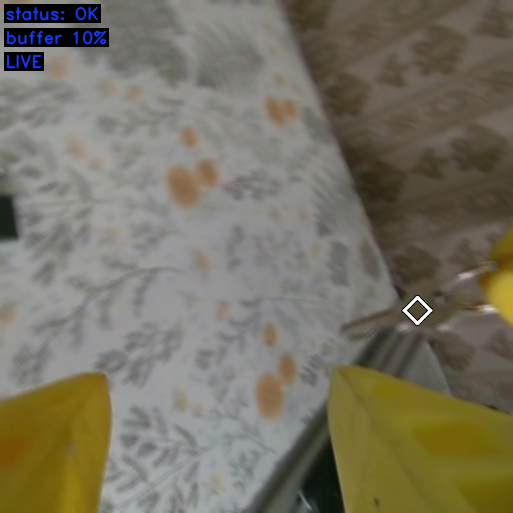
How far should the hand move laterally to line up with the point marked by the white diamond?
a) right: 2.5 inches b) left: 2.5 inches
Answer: a
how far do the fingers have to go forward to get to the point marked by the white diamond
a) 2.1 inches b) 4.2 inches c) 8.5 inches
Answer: a
